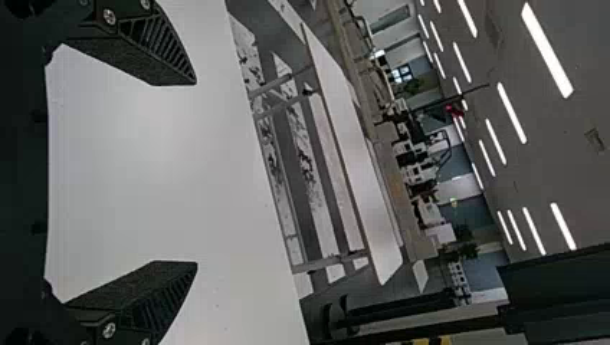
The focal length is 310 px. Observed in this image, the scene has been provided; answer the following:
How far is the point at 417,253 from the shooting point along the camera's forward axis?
20.799ft

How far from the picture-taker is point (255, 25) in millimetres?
2971

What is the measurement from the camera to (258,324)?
479mm

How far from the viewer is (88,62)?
14.39 inches

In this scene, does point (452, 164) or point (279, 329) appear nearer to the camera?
point (279, 329)

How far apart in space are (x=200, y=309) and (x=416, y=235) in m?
7.494

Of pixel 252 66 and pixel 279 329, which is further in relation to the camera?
pixel 252 66

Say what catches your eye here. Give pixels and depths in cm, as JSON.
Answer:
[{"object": "white table", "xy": [143, 168], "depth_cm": 38.7}]

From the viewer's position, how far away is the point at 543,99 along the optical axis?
4.405 metres

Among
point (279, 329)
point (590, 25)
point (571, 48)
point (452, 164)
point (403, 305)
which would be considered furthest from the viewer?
point (452, 164)

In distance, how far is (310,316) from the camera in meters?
2.116

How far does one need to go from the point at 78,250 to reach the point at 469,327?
1.488m

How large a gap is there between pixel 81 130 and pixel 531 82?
5.653m

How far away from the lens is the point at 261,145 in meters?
2.238

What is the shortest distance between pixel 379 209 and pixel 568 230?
17.852 feet

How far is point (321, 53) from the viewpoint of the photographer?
5.149ft

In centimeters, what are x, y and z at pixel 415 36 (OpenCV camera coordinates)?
(370.0, -474.0, 1093.5)

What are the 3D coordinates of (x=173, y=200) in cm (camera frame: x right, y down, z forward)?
(-18.0, 3.9, 41.2)
